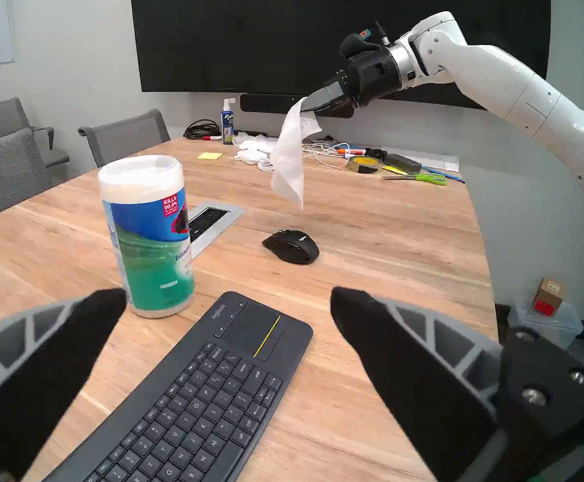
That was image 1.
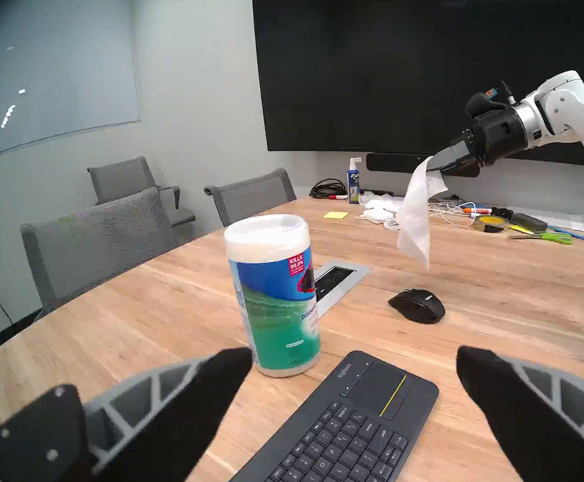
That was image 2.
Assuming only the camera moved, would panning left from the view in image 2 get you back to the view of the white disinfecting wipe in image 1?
no

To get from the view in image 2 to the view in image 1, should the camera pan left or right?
right

